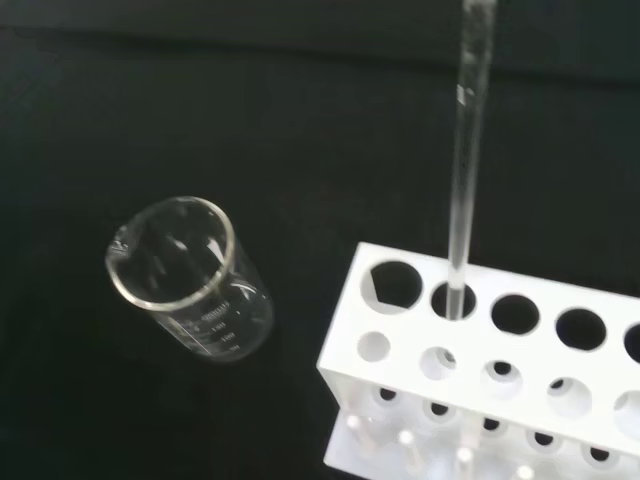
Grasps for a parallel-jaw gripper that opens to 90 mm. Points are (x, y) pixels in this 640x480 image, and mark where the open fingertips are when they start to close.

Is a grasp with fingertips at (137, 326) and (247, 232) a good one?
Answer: Yes

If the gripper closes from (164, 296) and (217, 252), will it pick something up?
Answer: No

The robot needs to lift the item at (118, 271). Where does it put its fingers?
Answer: [[125, 324], [253, 226]]

